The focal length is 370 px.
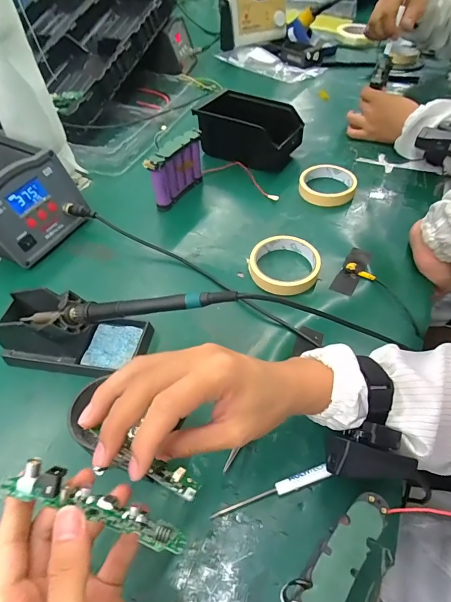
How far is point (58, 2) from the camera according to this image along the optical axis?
96.1 cm

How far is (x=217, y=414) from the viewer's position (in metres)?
0.25

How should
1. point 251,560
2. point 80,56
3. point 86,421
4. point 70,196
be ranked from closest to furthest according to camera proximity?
point 86,421
point 251,560
point 70,196
point 80,56

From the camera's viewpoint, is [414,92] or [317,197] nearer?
[317,197]

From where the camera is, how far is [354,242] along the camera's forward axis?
51.1 cm

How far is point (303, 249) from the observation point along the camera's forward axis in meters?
0.49

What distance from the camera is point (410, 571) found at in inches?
15.57

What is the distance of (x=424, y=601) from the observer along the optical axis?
365mm

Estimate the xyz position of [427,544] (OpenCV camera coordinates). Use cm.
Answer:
(24.1, 29.1, 42.0)

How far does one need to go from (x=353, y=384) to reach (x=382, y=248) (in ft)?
0.93

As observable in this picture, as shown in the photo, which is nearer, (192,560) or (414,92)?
(192,560)

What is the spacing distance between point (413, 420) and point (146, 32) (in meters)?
0.91

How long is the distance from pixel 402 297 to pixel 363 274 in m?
0.06

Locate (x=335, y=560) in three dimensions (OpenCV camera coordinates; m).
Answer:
(0.071, 0.167, 0.229)

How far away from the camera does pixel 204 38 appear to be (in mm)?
1140

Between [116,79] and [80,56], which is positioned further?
[80,56]

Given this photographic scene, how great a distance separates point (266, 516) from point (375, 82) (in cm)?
74.1

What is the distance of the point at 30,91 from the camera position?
1.743 ft

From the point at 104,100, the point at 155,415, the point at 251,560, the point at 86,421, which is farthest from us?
the point at 104,100

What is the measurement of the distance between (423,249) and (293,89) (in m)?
0.62

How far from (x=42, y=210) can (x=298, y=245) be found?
1.138ft

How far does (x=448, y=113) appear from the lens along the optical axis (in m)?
0.60

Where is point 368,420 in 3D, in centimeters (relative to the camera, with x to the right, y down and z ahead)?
(11.6, 9.7, 29.0)
